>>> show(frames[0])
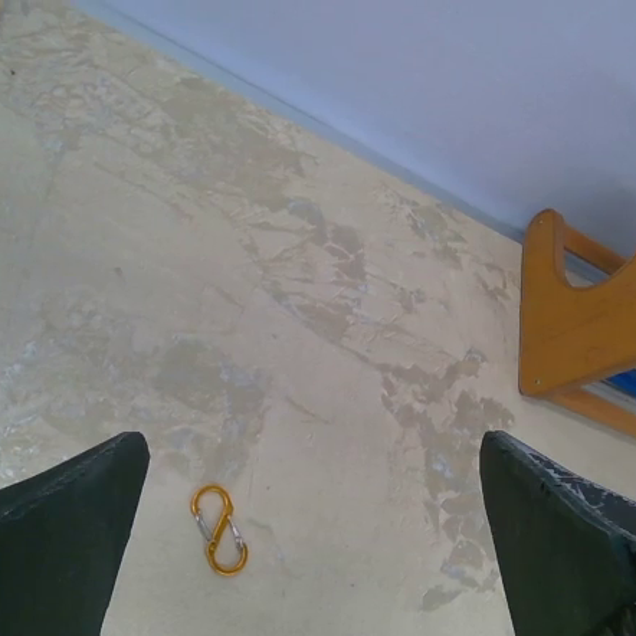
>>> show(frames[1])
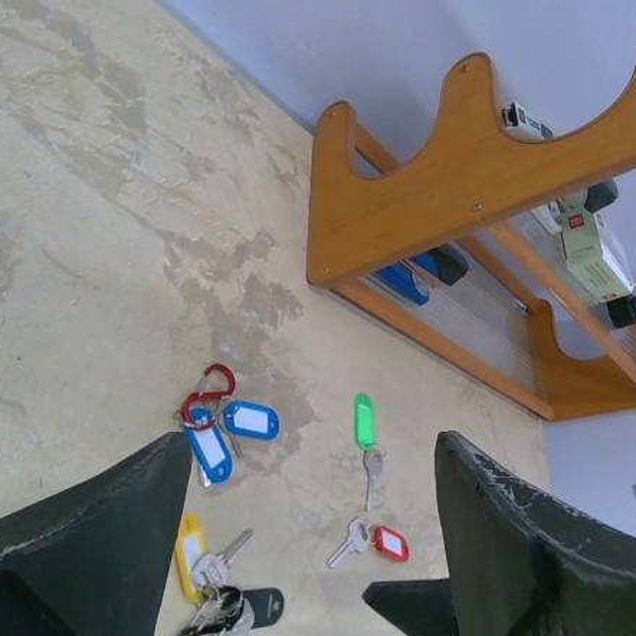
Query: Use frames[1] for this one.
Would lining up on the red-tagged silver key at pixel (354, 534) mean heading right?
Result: yep
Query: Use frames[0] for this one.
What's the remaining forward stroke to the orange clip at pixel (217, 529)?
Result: roughly 59 millimetres
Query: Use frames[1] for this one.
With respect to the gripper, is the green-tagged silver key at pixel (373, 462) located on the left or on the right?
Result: right
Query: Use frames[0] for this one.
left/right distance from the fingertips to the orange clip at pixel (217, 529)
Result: left 63 millimetres
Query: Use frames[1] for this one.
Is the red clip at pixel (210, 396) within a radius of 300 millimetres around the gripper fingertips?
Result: yep
